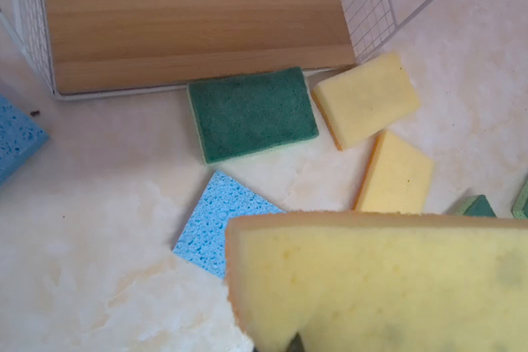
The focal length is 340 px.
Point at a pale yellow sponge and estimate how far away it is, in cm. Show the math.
Position in the image: (370, 96)
Opposite edges: (352, 68), (381, 129)
Apparent size = sqrt((381 - 352)^2 + (129 - 68)^2) = 68 px
Real size: about 6.9 cm
Distance = focal length * real size / apparent size = 340 * 6.9 / 68 = 34.5 cm
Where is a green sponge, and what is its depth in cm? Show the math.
Position in the image: (253, 111)
Opposite edges: (196, 124), (308, 96)
Apparent size = sqrt((308 - 196)^2 + (124 - 96)^2) = 115 px
Real size: about 11.3 cm
Distance = focal length * real size / apparent size = 340 * 11.3 / 115 = 33.4 cm
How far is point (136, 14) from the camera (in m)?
0.298
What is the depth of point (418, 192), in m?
0.362
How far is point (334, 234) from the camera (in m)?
0.082
